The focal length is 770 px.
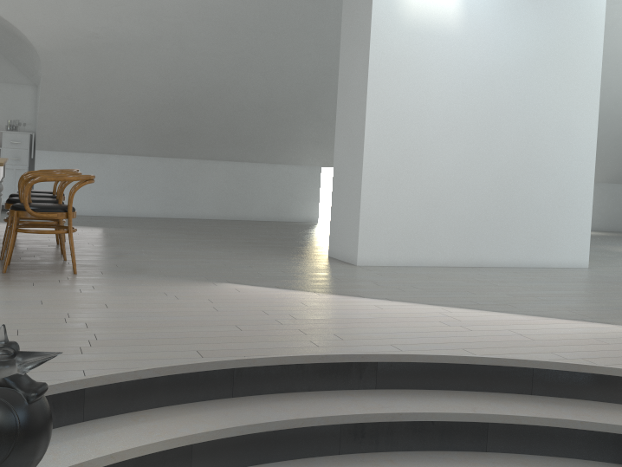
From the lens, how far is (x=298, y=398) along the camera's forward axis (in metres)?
3.55

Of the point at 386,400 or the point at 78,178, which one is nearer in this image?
the point at 386,400

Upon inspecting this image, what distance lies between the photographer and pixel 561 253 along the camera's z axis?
7.97 m

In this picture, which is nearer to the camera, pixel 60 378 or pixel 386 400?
pixel 60 378

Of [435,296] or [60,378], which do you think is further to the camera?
[435,296]

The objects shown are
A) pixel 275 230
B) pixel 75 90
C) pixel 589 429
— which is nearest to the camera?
pixel 589 429

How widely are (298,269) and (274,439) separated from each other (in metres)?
3.49

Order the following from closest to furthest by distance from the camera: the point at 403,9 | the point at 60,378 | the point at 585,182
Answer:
the point at 60,378, the point at 403,9, the point at 585,182

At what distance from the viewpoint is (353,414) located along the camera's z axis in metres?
3.38

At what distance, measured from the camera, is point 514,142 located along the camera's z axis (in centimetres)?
763

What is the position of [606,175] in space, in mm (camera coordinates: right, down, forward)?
(5470, -1077, 14236)

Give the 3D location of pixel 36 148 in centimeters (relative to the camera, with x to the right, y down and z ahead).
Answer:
(-388, -120, 1077)

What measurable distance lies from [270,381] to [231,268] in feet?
9.70

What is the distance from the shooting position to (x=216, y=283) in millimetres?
5606

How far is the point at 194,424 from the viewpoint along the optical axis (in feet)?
10.3

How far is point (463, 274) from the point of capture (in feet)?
22.9

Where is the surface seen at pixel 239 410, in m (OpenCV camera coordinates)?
(-0.31, 0.76, 3.34)

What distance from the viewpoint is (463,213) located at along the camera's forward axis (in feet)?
24.6

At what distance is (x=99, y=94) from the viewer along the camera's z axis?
10.0m

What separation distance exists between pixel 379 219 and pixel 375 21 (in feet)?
6.01

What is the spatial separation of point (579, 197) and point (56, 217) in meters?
5.24

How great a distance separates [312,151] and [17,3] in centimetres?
500

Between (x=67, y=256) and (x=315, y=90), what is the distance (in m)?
5.16
